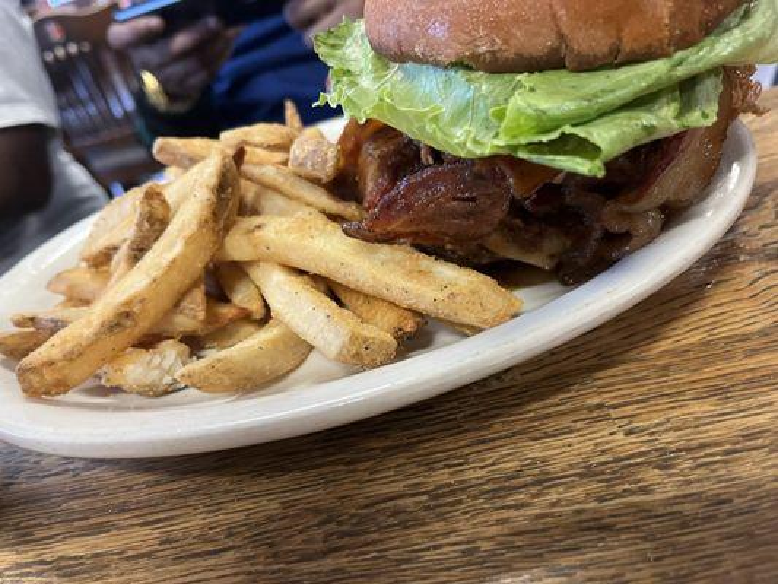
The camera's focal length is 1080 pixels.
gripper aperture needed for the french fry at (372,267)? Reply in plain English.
Something like 1.4 cm.
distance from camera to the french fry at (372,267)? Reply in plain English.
Around 30.0 cm.
